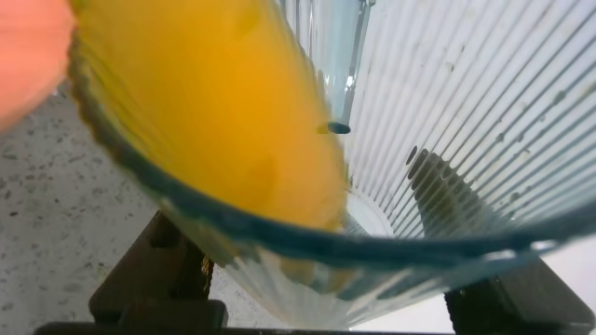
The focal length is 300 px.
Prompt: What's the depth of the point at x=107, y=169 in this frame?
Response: around 15.9 cm

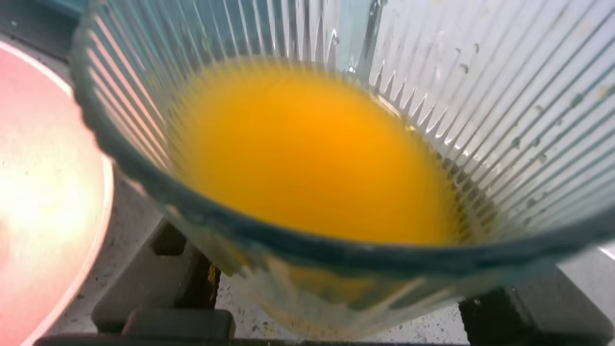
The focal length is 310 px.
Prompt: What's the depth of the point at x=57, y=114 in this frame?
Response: around 13.1 cm

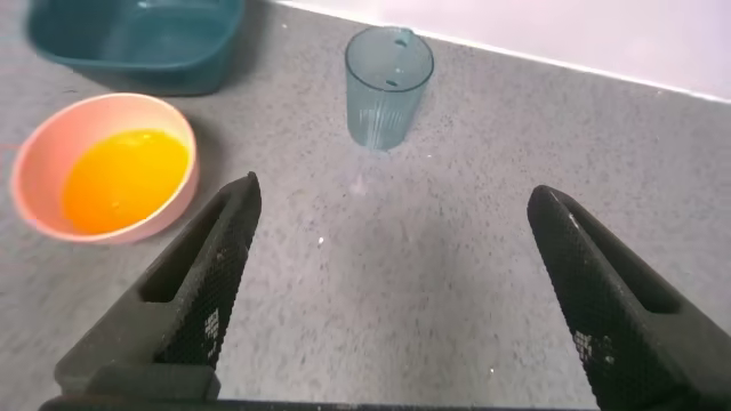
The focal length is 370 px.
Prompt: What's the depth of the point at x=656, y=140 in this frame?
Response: around 46.6 cm

